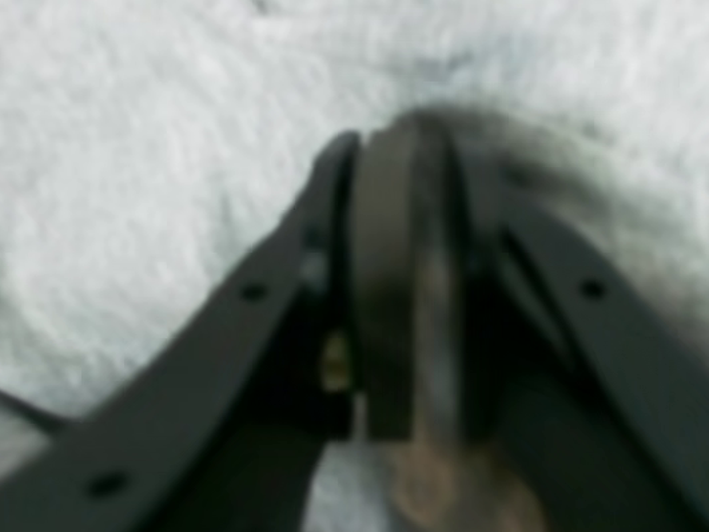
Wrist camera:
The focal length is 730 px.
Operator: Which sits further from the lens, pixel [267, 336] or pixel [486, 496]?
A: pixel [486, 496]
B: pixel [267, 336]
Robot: A
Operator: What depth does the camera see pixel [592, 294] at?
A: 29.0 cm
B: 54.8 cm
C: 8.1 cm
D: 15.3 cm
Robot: C
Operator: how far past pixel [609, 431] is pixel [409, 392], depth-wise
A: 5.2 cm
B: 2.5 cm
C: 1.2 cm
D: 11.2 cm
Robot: B
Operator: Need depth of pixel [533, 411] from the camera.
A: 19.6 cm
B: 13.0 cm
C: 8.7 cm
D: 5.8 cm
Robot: C
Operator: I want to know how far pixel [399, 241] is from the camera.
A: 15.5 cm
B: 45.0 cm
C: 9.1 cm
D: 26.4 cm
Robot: C
